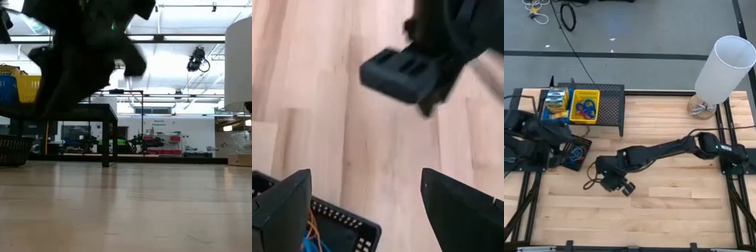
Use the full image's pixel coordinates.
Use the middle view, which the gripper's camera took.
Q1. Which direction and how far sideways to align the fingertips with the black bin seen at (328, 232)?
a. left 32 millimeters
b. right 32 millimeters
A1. a.

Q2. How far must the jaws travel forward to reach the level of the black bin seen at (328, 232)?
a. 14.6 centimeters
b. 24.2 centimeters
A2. a.

